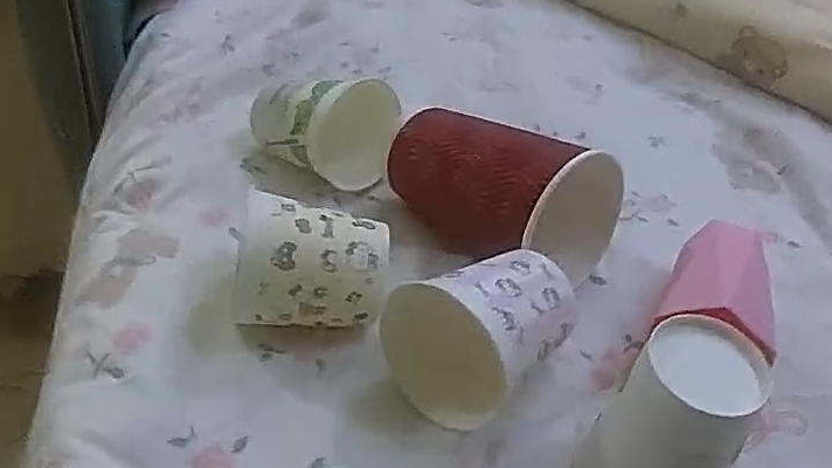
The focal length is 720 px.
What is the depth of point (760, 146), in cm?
52.8
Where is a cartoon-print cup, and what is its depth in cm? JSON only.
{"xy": [460, 341], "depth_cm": 30.0}
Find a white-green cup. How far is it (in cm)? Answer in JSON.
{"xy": [331, 124], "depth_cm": 41.6}
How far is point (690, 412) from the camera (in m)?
0.25
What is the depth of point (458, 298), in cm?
29.0
